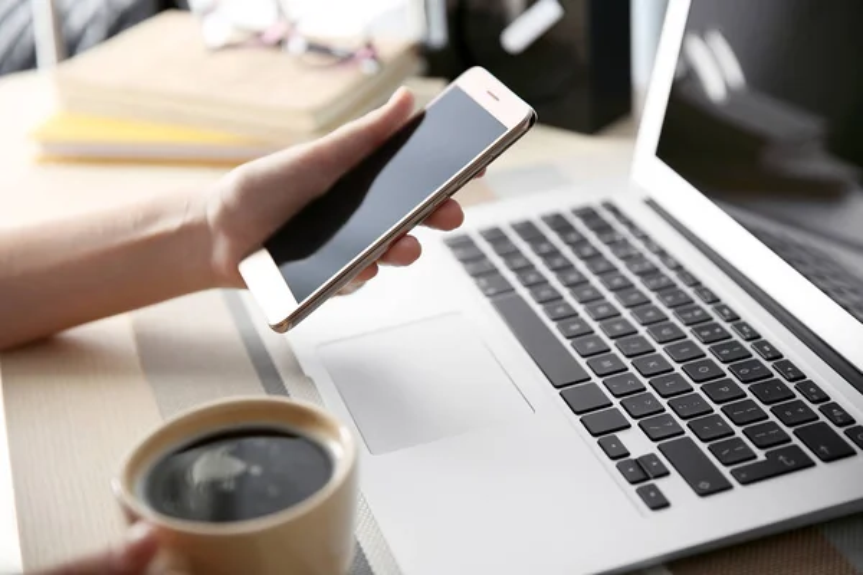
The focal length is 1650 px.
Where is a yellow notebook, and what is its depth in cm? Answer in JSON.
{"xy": [141, 141], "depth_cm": 102.4}
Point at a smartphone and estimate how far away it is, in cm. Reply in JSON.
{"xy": [386, 197], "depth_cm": 79.7}
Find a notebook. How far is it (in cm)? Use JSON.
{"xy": [220, 82], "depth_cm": 104.7}
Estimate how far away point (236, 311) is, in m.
0.843
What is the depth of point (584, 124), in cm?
103.6
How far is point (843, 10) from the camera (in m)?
0.760
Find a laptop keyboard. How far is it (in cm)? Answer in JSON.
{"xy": [653, 355], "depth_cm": 76.5}
